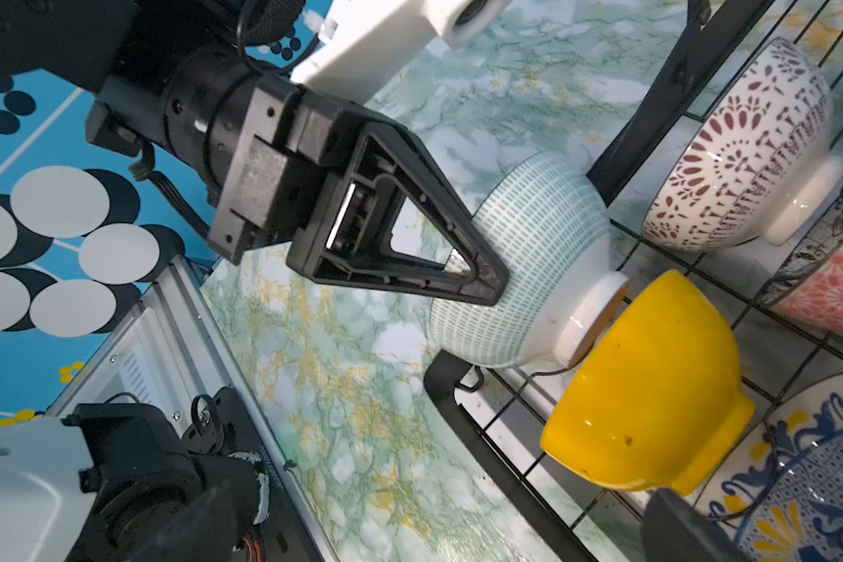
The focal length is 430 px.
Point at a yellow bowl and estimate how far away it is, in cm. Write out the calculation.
Location: (654, 411)
Edge pixels: (597, 484), (723, 317)
Size in the image = sqrt((723 - 597)^2 + (484 - 317)^2) = 209 px
Actual size: about 9.2 cm
Depth = focal length * actual size / size in the image = 430 * 9.2 / 209 = 18.9 cm
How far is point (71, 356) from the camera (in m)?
0.518
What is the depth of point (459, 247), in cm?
18.2
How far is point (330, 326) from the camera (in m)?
0.400
